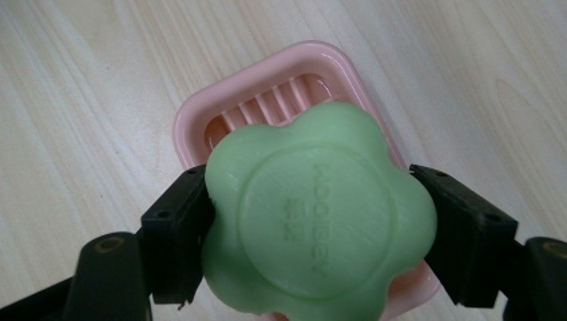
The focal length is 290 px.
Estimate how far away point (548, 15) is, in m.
0.147
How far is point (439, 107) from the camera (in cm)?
14.9
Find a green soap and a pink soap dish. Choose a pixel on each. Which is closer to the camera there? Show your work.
Green soap: at (324, 228), depth: about 6.8 cm
Pink soap dish: at (305, 76), depth: about 13.2 cm
Compare the depths: 6.8 < 13.2
Closer: green soap
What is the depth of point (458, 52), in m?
0.149
